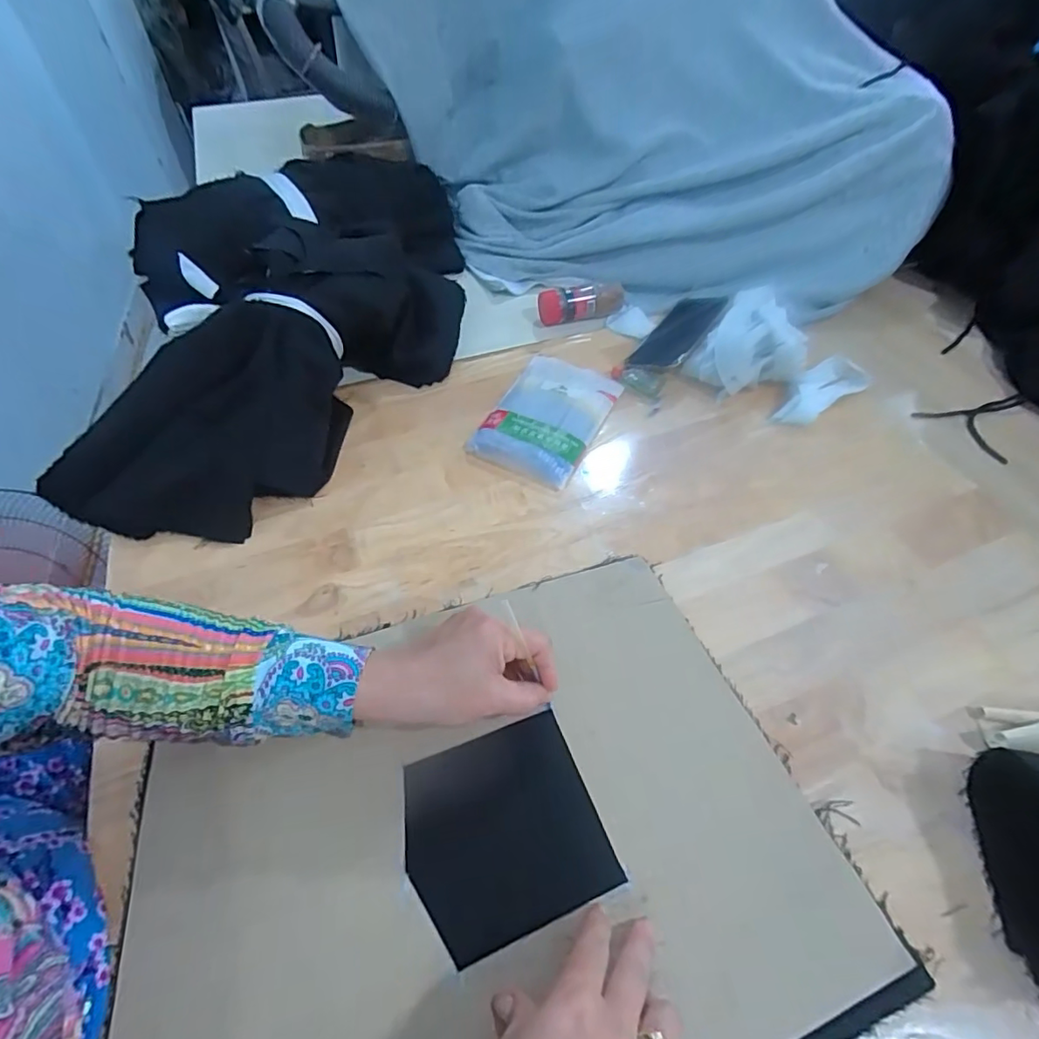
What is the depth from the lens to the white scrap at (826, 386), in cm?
61.5
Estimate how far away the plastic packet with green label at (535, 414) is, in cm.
59.4
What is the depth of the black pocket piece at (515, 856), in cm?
35.1
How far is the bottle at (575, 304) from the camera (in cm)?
70.1
